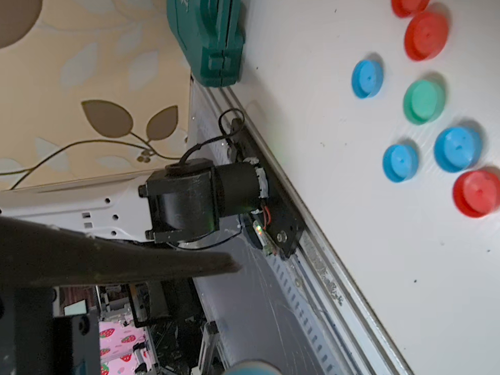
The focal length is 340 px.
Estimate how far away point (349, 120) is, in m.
0.28
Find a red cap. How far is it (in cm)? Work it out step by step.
Pixel: (426, 35)
Endpoints: (405, 31), (446, 41)
Span in pixels = sqrt((446 - 405)**2 + (41 - 31)**2) = 42 px
Real span ~ 2.6 cm
Depth = focal length * real span / span in pixels = 340 * 2.6 / 42 = 21.0 cm
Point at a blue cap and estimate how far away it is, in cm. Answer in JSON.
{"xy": [460, 143], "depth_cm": 20.1}
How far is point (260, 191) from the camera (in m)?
0.42
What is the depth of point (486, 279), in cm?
20.6
